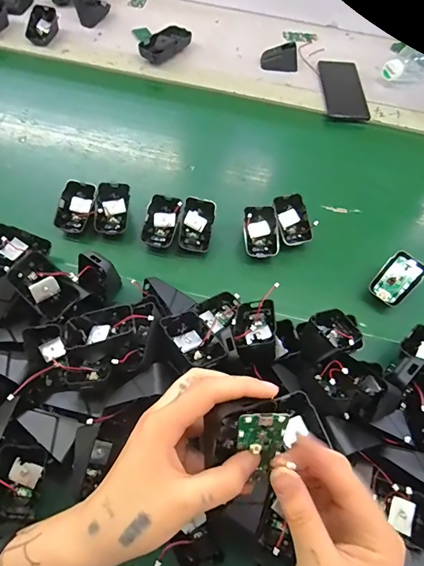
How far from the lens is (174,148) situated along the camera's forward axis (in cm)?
61.4

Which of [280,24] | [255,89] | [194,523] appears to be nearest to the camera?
[194,523]

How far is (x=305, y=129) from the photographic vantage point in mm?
646

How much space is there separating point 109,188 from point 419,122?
0.55m

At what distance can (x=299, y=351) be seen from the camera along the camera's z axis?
0.40 meters

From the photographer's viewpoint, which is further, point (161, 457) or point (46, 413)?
point (46, 413)

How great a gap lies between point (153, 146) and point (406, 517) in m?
0.57

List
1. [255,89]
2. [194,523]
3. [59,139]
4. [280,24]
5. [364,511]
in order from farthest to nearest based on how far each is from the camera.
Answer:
[280,24]
[255,89]
[59,139]
[194,523]
[364,511]

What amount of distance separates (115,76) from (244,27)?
1.042 ft

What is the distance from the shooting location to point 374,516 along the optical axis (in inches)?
8.98

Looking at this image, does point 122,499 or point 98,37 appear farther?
point 98,37

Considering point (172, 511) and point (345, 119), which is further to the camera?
point (345, 119)

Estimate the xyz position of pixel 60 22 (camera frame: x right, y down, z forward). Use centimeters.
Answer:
(-29.2, -50.3, 73.9)

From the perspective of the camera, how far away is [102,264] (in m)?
0.42

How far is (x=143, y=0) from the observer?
2.718ft

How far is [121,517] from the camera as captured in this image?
8.95 inches

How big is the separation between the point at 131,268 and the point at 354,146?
413 mm

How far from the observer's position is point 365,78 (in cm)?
73.7

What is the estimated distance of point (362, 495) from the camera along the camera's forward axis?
232 mm

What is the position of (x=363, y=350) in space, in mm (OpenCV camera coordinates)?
(186, 83, 473)

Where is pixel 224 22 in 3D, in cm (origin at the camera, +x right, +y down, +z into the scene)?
(2.7, -55.2, 81.4)

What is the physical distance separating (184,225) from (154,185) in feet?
0.34

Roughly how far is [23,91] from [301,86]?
1.714 ft
